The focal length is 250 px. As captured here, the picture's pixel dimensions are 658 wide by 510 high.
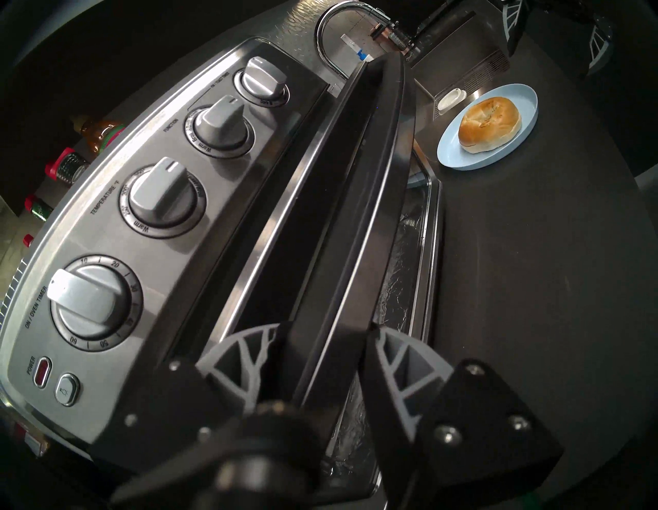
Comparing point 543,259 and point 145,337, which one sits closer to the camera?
point 145,337

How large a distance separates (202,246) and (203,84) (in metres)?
0.138

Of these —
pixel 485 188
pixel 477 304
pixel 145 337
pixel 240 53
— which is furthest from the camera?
pixel 485 188

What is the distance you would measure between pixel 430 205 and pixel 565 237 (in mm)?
150

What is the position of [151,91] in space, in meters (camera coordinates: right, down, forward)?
(-0.429, -0.395, 0.515)

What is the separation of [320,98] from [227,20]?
0.761m

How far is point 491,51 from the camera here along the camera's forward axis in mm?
787

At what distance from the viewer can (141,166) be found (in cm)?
14.0

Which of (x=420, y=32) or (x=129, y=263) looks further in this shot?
(x=420, y=32)

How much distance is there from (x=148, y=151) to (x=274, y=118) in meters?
0.104

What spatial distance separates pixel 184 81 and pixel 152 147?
75mm

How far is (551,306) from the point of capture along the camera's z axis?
192mm

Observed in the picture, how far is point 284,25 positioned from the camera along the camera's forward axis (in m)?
0.884

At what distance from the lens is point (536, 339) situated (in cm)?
19.0

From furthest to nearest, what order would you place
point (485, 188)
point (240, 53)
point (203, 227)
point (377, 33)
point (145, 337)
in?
point (377, 33) > point (485, 188) > point (240, 53) > point (203, 227) > point (145, 337)

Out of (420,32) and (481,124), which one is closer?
(481,124)

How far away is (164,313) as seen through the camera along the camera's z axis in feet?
0.417

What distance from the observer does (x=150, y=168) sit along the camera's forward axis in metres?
0.142

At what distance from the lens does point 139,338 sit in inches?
4.59

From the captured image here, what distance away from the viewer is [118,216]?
0.126 meters

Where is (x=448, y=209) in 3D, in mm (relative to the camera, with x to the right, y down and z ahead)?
(183, -67, 368)

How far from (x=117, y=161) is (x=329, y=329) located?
0.538ft

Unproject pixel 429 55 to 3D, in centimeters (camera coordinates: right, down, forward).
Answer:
(43.1, -84.2, 93.4)
